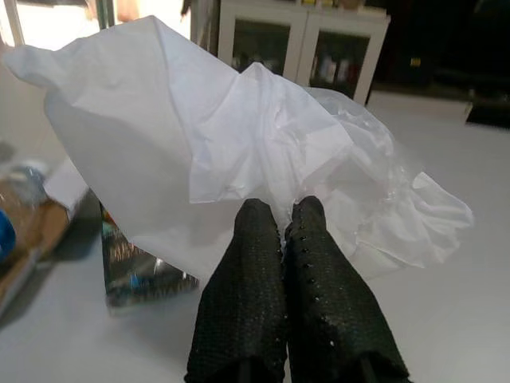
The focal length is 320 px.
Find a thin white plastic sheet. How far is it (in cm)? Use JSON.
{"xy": [174, 136], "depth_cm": 10.8}
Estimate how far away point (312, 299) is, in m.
0.06
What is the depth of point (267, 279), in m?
0.06
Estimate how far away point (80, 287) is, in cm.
19.6
